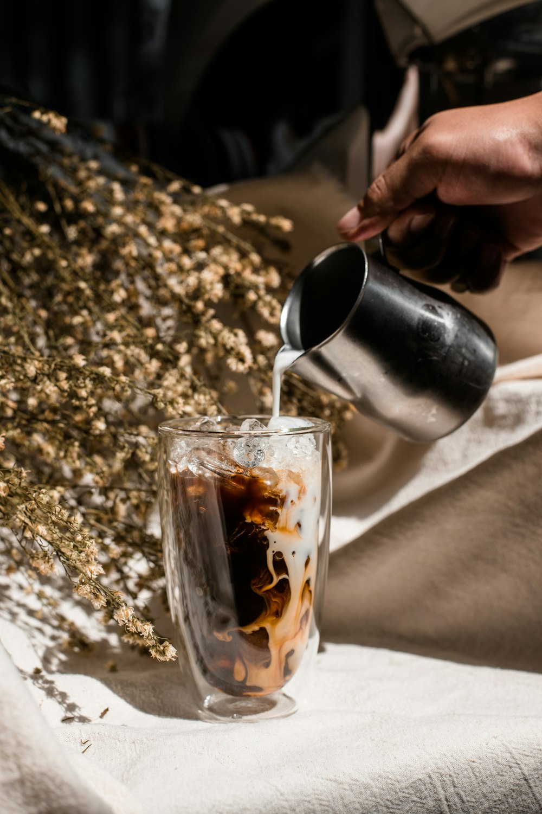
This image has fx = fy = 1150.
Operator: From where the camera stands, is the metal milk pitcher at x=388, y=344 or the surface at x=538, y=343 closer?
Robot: metal milk pitcher at x=388, y=344
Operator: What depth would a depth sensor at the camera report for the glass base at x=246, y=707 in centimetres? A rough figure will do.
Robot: 52
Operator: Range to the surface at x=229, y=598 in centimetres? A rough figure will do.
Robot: 50
